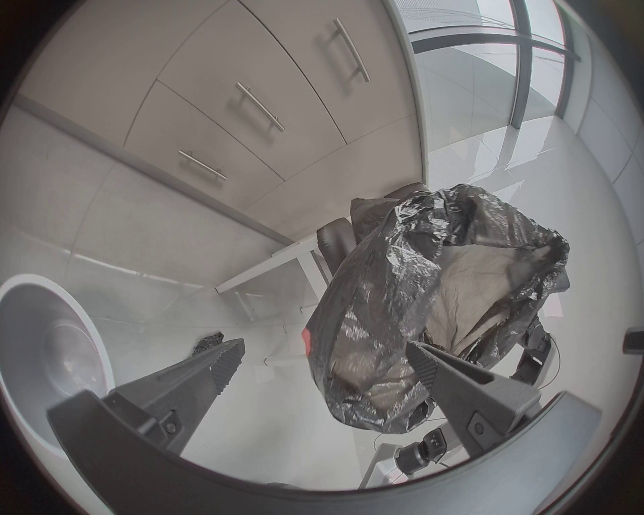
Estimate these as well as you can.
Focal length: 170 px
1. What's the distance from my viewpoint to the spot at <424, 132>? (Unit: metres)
The depth is 0.394 metres.
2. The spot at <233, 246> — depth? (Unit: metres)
I'd estimate 0.674 metres.
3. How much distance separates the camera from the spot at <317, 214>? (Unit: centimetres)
It's 71.9 centimetres away.
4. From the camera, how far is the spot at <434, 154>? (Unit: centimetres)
I'd say 106.1 centimetres.
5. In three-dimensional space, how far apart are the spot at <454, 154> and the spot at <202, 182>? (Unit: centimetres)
156.8 centimetres or so.
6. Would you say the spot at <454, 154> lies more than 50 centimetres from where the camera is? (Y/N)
Y
